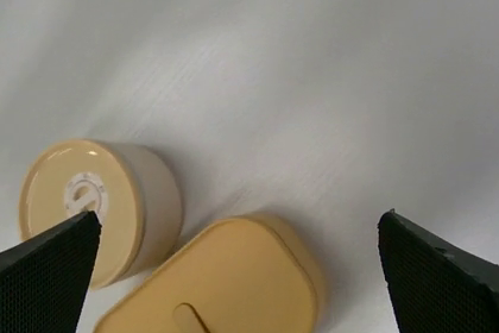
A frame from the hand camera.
Seen from the wrist camera, the lid at (x=229, y=307) is offset from the fingertips by 0.8 cm left.
